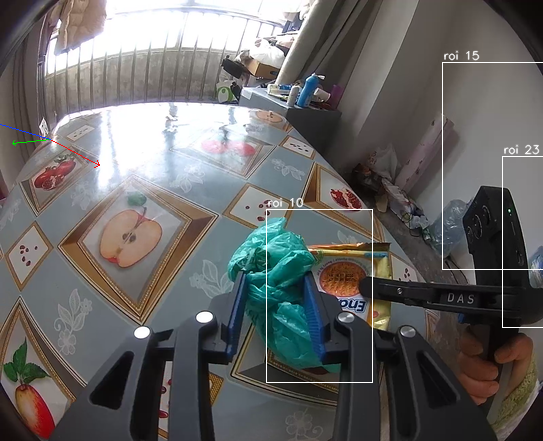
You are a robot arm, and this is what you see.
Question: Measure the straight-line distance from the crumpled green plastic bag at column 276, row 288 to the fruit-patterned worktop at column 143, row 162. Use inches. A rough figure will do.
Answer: Around 10 inches, point to point.

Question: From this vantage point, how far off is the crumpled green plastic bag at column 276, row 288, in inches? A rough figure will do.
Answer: The camera is 4 inches from the crumpled green plastic bag at column 276, row 288.

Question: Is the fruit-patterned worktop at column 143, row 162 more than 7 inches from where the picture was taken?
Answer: yes

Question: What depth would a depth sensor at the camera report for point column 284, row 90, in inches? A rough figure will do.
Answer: 37 inches or so.

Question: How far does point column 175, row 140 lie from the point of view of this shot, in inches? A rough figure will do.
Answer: 12 inches, roughly.

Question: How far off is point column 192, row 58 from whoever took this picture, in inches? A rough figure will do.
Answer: It's about 56 inches away.

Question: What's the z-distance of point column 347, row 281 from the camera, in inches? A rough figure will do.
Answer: Close to 7 inches.

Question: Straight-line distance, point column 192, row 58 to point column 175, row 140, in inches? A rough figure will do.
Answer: The distance is about 78 inches.

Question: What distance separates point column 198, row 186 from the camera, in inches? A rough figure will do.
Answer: Somewhere near 9 inches.

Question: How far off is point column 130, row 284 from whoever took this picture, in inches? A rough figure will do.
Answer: Roughly 6 inches from the viewpoint.

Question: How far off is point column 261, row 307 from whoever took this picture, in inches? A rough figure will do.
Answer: Around 4 inches.

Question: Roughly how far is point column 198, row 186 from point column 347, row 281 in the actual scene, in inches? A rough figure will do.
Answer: Around 8 inches, point to point.

